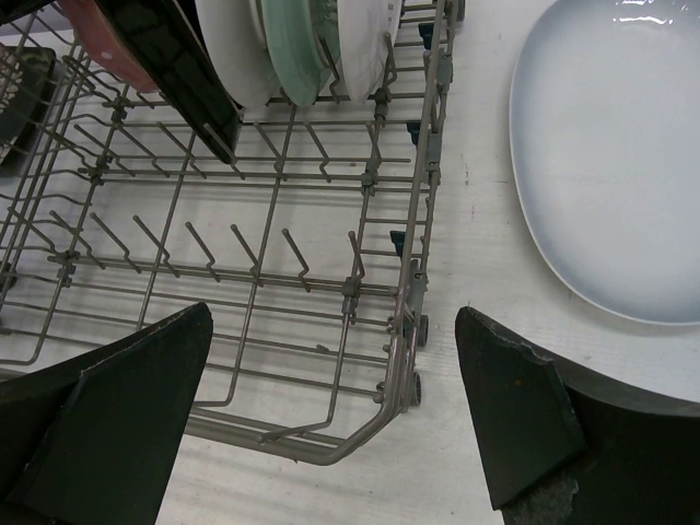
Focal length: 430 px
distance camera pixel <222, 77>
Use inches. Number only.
12.5
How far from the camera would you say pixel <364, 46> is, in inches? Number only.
11.9
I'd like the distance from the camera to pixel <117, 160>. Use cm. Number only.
45.1
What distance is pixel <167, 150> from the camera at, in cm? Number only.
48.1
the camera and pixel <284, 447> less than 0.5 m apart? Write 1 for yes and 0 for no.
1
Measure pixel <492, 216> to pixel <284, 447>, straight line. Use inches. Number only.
10.6
